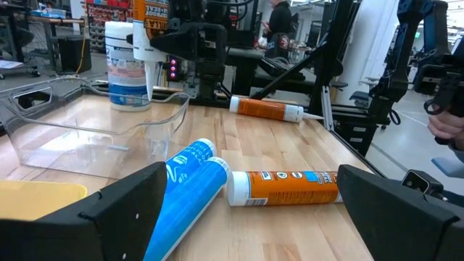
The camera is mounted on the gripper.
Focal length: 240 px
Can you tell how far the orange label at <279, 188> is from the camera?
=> Depth: 32.2 cm.
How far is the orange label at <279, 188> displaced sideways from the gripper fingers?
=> 5.1 cm to the right, roughly.
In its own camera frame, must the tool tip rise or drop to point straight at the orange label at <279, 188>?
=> I'd say down.
